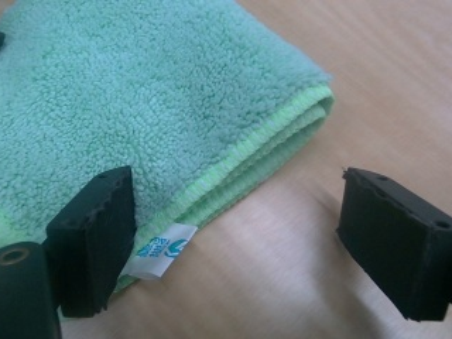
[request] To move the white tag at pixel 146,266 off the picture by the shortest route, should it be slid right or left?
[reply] left
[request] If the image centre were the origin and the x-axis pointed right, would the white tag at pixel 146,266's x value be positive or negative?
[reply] negative
